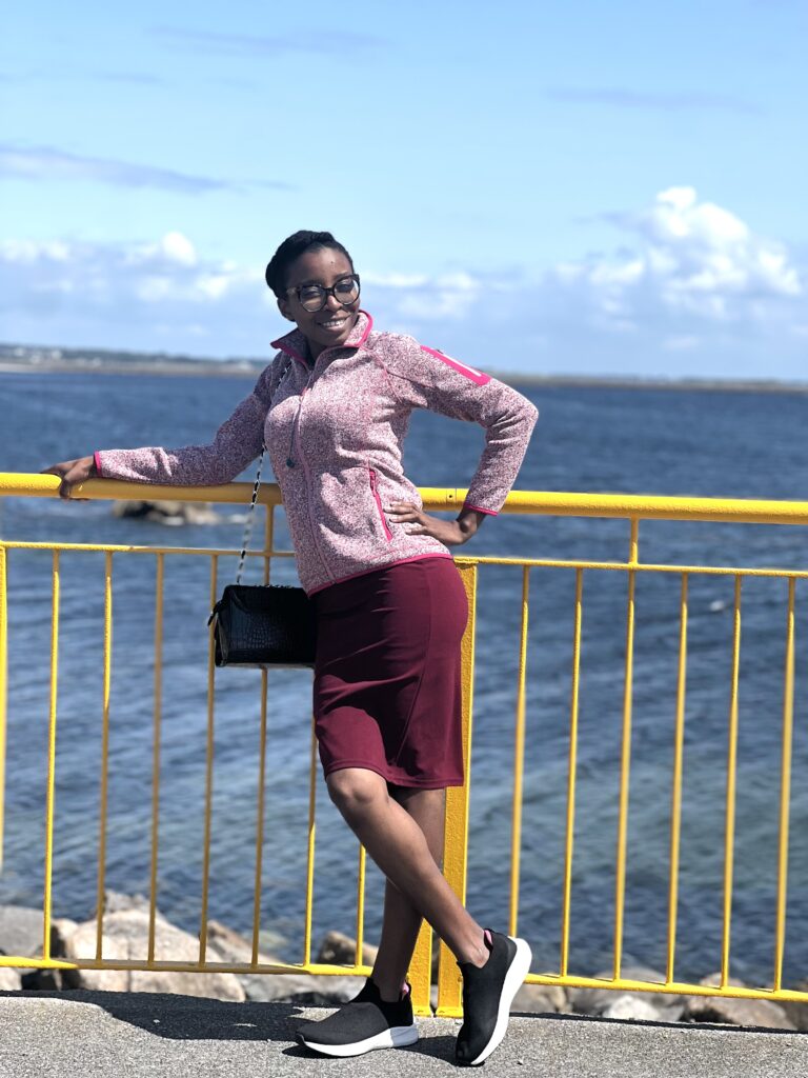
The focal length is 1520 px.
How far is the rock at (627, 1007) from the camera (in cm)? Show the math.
Edges: (602, 1012), (660, 1015)
True span ≈ 33.9 cm
Span in the image = √((660 - 602)² + (1015 - 1012)²) = 58 px
Depth = focal length · true span / span in the image = 1520 · 33.9 / 58 = 888.4 cm
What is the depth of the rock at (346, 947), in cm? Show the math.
Edges: (319, 946), (376, 953)
True span ≈ 34.7 cm
Span in the image = √((376 - 319)² + (953 - 946)²) = 57 px
Depth = focal length · true span / span in the image = 1520 · 34.7 / 57 = 925.3 cm
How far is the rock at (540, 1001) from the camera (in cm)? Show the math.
Edges: (514, 999), (568, 1002)
True span ≈ 32.1 cm
Span in the image = √((568 - 514)² + (1002 - 999)²) = 54 px
Depth = focal length · true span / span in the image = 1520 · 32.1 / 54 = 903.6 cm
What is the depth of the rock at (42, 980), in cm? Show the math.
Edges: (21, 980), (62, 980)
True span ≈ 20.8 cm
Span in the image = 62 - 21 = 41 px
Depth = focal length · true span / span in the image = 1520 · 20.8 / 41 = 771.1 cm
